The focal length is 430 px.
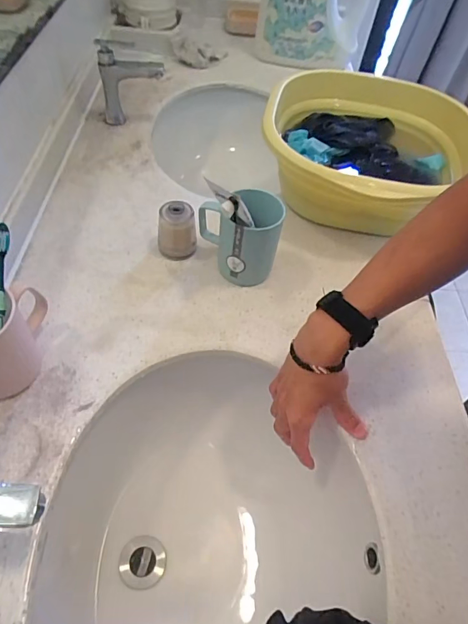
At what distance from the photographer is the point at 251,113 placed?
39.45 inches

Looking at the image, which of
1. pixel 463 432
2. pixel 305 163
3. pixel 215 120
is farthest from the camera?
pixel 215 120

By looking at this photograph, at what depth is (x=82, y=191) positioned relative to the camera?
2.260 ft

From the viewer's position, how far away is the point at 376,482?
0.45 meters

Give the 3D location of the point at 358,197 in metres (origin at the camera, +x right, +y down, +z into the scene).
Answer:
(0.165, -0.151, 0.572)

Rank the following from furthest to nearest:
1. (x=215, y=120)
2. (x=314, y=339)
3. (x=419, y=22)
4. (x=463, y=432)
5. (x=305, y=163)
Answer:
1. (x=419, y=22)
2. (x=215, y=120)
3. (x=305, y=163)
4. (x=463, y=432)
5. (x=314, y=339)

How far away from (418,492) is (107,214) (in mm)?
556

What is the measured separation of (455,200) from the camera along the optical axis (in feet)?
1.25

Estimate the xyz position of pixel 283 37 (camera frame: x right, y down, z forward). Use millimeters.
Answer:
(113, -628, 992)

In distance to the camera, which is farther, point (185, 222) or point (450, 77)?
point (450, 77)

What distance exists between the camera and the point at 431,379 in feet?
1.73

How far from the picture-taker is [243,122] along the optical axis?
99.9 cm

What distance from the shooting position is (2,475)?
0.41 m

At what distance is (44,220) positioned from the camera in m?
0.63

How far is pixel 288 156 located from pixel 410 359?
1.005 feet

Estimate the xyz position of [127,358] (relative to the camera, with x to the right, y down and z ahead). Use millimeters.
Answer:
(-127, 56, 508)

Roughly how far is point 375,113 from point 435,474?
636 mm

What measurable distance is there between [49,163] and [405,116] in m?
0.62

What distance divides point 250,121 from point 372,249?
20.53 inches

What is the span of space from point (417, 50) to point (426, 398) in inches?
44.73

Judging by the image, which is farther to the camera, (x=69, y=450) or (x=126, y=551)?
(x=126, y=551)

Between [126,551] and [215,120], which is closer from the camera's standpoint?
[126,551]

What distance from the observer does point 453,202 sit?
1.255ft
